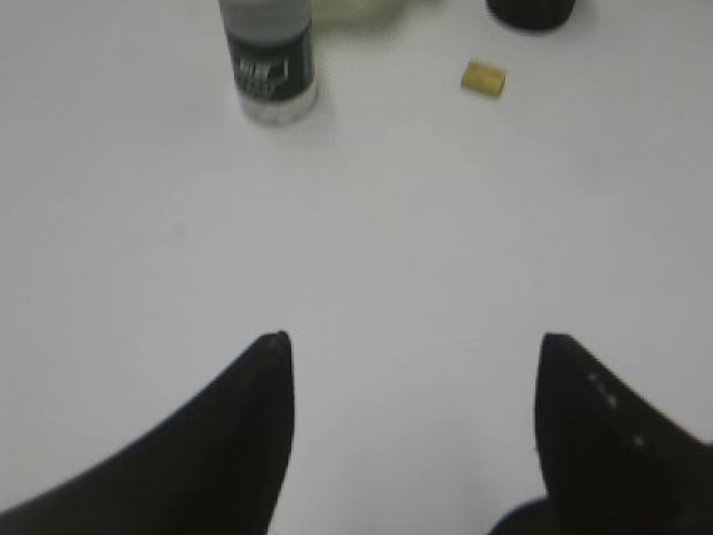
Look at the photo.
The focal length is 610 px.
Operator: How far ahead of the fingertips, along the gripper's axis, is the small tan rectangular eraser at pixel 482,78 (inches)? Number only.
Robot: 15.4
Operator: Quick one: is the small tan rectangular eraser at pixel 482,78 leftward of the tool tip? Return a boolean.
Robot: False
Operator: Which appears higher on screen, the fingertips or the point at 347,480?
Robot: The fingertips
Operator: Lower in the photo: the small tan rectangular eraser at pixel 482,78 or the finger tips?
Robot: The finger tips
